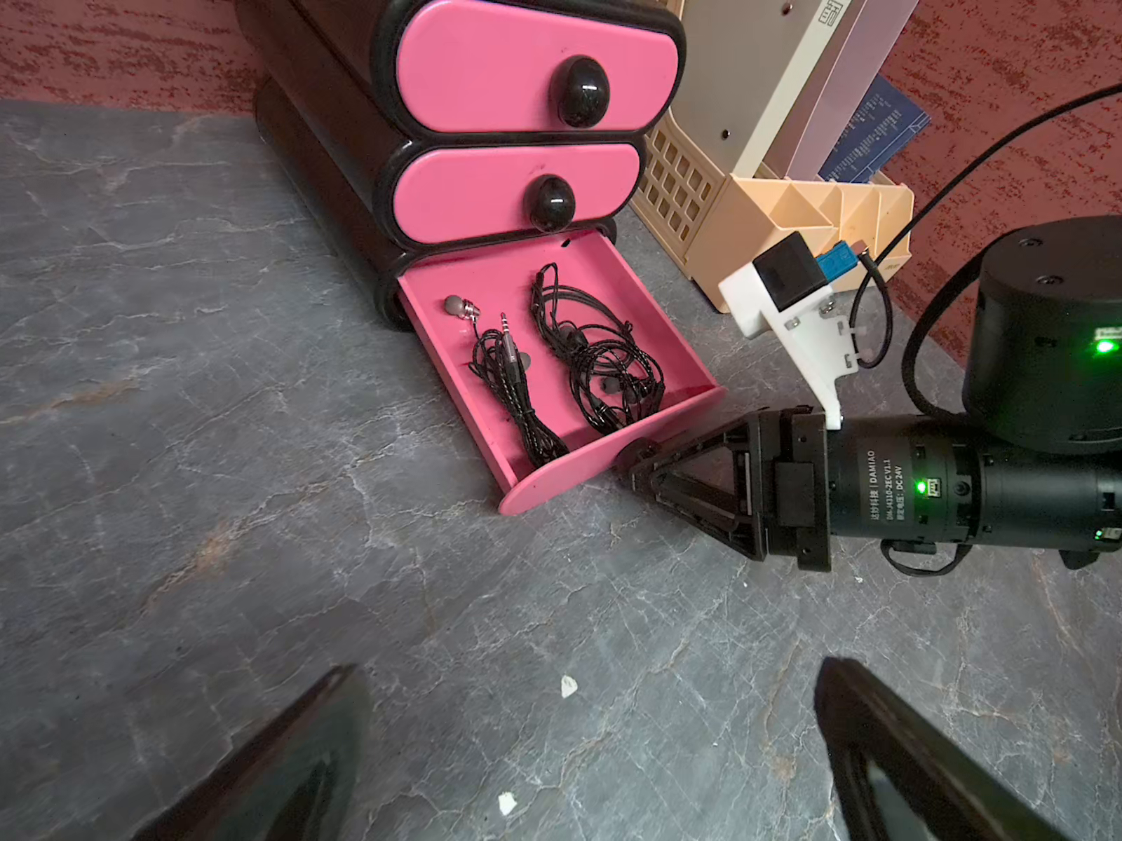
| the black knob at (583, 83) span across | 2.7 cm. |
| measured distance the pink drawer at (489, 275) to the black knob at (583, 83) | 14.9 cm. |
